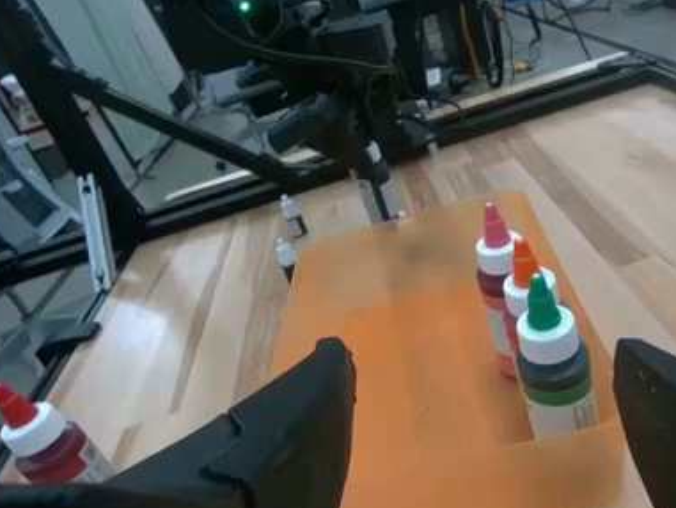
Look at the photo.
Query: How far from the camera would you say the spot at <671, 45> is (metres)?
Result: About 3.202 m.
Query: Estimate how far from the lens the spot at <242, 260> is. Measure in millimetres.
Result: About 667 mm.
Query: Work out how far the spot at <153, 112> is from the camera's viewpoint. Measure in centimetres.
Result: About 75.4 cm.
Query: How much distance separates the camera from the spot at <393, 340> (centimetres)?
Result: About 44.5 cm.
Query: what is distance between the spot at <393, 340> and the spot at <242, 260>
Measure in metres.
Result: About 0.272 m.
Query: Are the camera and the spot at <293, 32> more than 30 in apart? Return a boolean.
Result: False
